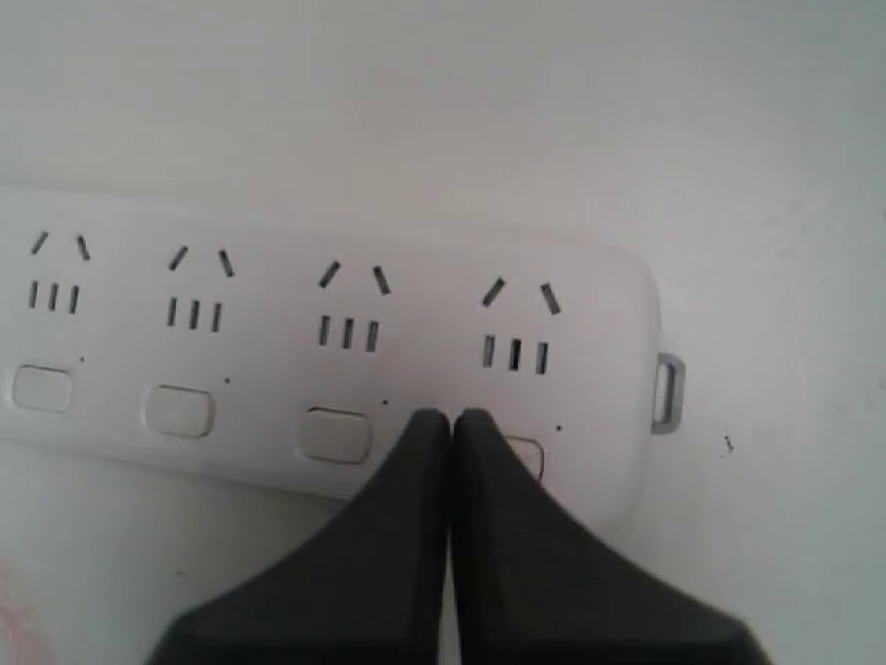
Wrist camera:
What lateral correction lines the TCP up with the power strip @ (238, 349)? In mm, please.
left by 49
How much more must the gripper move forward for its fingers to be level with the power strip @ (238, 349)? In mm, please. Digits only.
48
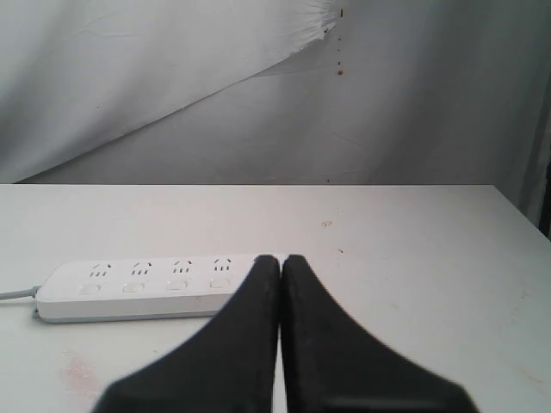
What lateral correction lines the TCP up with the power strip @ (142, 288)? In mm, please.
left by 125
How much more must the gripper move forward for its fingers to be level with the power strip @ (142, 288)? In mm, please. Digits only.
248
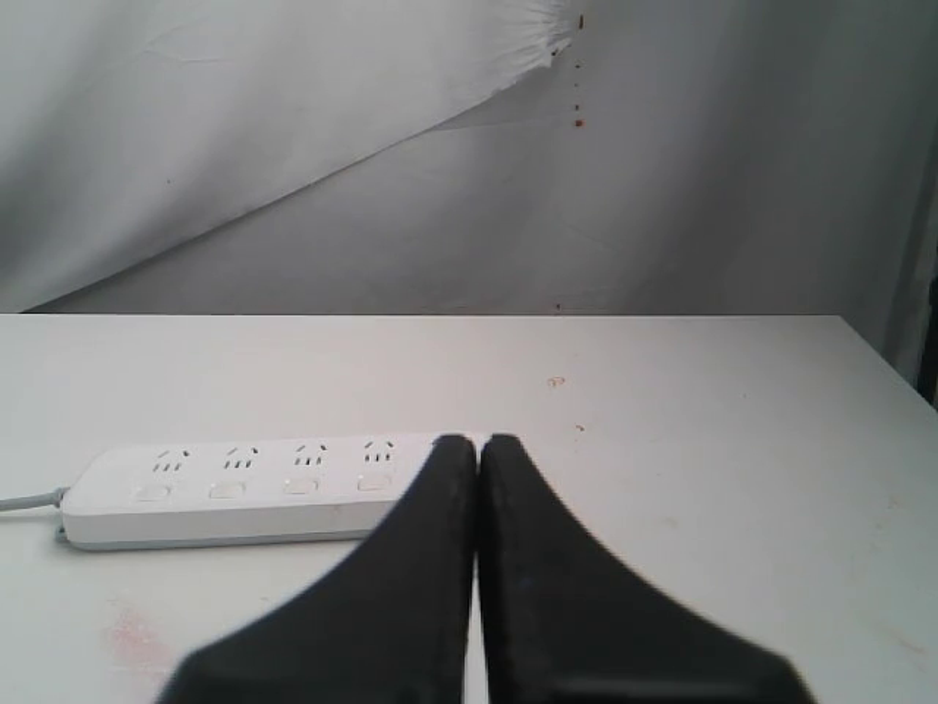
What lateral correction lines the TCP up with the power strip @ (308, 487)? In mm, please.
left by 88
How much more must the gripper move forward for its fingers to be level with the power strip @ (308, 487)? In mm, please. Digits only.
250
